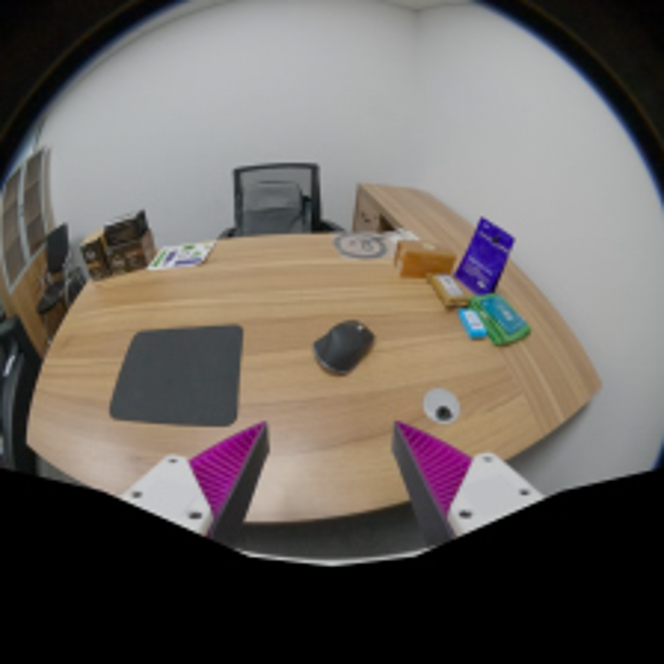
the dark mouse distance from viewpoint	41.2 cm.
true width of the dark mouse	6.2 cm.
